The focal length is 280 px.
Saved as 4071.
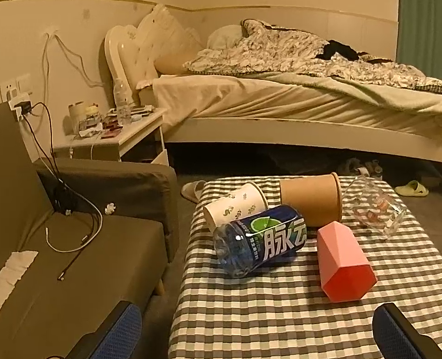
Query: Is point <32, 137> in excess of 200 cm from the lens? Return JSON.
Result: {"answer": false}
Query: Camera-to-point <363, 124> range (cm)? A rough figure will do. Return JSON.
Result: {"answer_cm": 132}
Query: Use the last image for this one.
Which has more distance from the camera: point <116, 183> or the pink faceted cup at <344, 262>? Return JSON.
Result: {"answer": "point <116, 183>"}
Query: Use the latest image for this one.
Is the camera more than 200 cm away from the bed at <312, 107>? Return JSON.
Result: {"answer": false}
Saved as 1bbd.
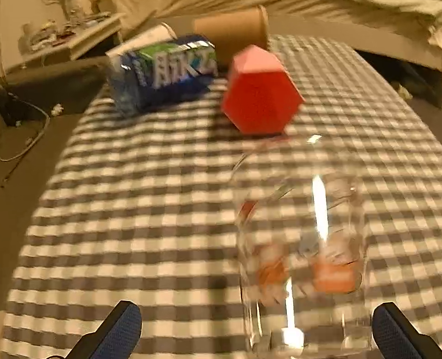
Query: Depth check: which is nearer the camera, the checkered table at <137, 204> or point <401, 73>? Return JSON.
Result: {"answer": "checkered table at <137, 204>"}
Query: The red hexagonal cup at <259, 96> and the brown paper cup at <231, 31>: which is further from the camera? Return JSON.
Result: {"answer": "brown paper cup"}
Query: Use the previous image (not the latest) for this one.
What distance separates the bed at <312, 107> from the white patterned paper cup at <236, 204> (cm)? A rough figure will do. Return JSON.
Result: {"answer_cm": 113}
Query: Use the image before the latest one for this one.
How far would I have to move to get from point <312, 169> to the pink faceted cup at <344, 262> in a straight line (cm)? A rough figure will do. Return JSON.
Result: {"answer_cm": 149}
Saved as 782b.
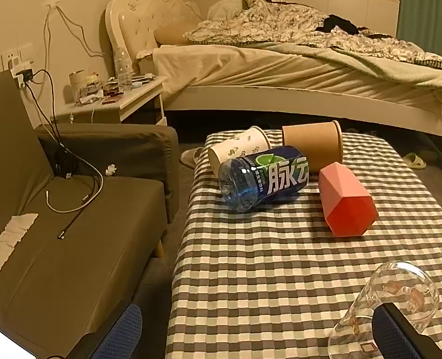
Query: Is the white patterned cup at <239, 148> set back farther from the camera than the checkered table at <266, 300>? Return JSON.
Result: {"answer": true}
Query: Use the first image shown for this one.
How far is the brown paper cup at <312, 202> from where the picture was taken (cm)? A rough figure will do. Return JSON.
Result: {"answer_cm": 39}
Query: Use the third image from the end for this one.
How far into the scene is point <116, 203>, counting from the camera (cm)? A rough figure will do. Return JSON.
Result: {"answer_cm": 87}
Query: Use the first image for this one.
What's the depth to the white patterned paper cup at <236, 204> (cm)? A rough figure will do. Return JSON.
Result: {"answer_cm": 40}
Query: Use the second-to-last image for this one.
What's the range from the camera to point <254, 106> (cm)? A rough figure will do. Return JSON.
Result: {"answer_cm": 23}
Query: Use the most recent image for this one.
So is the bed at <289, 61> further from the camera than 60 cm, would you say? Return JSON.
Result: {"answer": true}
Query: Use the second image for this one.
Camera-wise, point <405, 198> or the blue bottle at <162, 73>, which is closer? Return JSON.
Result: {"answer": "point <405, 198>"}
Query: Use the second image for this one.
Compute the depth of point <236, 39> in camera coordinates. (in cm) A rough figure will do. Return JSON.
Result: {"answer_cm": 30}
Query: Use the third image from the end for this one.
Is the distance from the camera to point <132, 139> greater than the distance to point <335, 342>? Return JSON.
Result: {"answer": true}
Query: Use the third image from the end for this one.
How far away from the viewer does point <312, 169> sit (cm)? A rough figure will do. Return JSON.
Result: {"answer_cm": 170}
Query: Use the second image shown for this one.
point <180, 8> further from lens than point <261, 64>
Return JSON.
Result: {"answer": true}
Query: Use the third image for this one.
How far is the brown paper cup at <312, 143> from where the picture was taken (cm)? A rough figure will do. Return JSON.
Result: {"answer_cm": 40}
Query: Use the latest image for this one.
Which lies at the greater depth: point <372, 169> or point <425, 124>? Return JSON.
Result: {"answer": "point <425, 124>"}
